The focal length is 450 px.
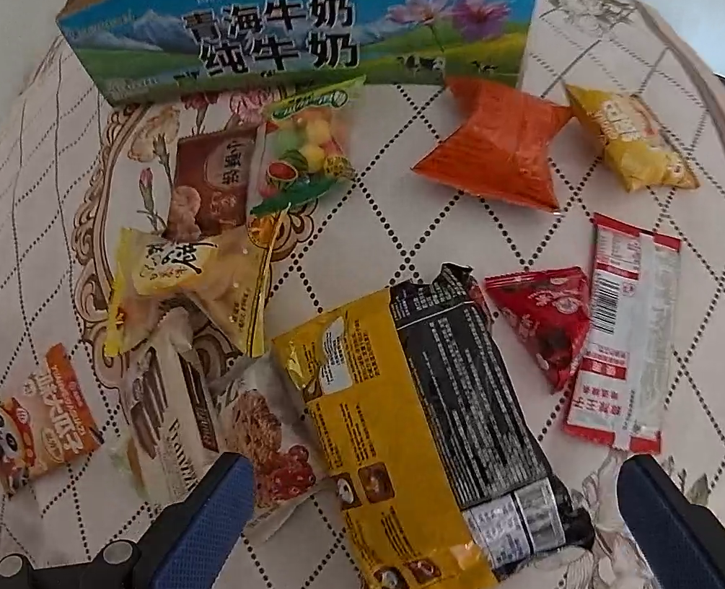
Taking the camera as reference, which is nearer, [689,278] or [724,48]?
[689,278]

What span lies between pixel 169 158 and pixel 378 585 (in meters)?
0.32

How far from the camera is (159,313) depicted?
255mm

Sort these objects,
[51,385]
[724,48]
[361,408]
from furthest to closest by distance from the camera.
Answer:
[724,48]
[51,385]
[361,408]

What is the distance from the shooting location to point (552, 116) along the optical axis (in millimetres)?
263

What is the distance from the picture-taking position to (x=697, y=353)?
0.23 metres

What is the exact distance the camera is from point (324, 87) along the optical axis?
30.5 cm

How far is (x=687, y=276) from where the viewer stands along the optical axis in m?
0.24

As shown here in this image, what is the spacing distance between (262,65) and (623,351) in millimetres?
323

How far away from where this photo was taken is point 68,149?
0.33 metres

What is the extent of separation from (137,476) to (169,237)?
0.16 meters

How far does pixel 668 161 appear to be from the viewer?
0.850ft

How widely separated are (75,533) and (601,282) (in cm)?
39.2

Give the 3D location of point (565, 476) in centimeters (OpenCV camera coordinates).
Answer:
(11.3, 10.4, 22.0)

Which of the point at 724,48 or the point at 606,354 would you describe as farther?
the point at 724,48

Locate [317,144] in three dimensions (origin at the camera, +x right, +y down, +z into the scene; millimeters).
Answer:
(-32, -100, 285)

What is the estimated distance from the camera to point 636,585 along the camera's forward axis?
7.71 inches

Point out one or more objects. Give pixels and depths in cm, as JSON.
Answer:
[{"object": "box", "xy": [324, 35], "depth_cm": 27.6}, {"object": "big bag", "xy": [432, 439], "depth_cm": 19.1}]
